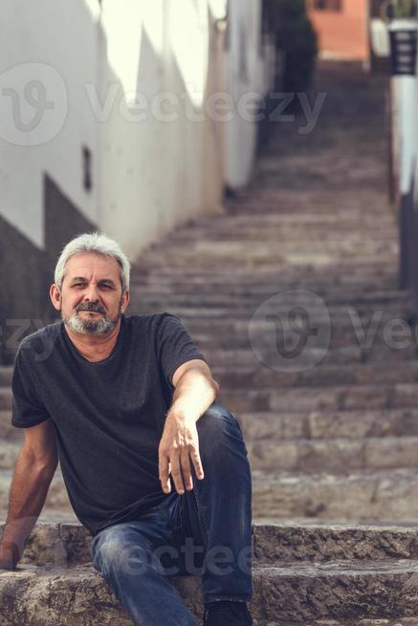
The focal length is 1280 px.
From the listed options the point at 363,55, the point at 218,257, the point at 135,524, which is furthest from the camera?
the point at 363,55

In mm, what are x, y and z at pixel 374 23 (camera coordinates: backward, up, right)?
(-11290, 2544, 1453)

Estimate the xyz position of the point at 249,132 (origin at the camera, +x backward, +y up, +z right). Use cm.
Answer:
(-1981, 279, 62)

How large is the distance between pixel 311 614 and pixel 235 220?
975 centimetres

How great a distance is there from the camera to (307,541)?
380 cm

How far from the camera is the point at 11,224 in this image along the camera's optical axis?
768 cm

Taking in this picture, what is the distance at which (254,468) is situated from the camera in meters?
5.96

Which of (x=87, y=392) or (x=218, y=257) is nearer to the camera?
(x=87, y=392)

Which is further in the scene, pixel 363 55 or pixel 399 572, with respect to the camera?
pixel 363 55

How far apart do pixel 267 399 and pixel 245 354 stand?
2.24ft

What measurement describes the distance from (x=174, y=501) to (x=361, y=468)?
259 centimetres

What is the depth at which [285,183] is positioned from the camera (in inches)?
658

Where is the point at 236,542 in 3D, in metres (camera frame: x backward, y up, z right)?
(-3.22, -0.58, 0.07)

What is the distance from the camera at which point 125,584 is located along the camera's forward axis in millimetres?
3163

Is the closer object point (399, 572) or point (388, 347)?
point (399, 572)

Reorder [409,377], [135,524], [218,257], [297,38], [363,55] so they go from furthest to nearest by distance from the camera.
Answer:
1. [363,55]
2. [297,38]
3. [218,257]
4. [409,377]
5. [135,524]

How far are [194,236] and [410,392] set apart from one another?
5970mm

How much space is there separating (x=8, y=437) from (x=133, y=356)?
2855mm

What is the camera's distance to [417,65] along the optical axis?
302 inches

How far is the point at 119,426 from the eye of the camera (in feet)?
11.5

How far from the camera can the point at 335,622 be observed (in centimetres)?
352

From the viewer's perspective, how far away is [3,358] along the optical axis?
7469 mm

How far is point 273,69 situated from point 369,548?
2048cm
